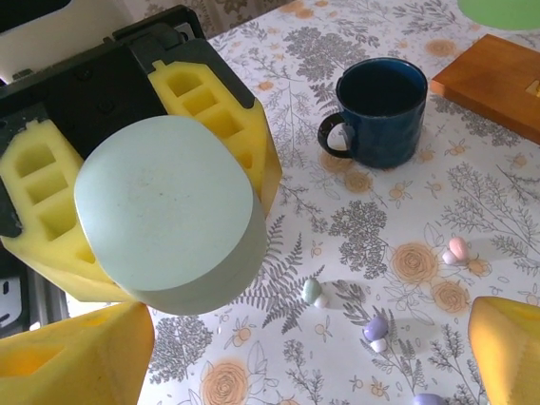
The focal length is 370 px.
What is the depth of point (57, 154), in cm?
11.2
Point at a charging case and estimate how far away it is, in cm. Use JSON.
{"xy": [166, 215], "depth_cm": 8.9}
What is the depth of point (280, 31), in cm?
61.0
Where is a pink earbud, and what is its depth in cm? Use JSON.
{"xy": [457, 249], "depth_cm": 32.8}
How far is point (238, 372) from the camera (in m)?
0.31
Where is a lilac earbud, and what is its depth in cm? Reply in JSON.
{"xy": [376, 329], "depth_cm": 30.0}
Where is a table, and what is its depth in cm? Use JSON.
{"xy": [399, 196], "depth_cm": 38.7}
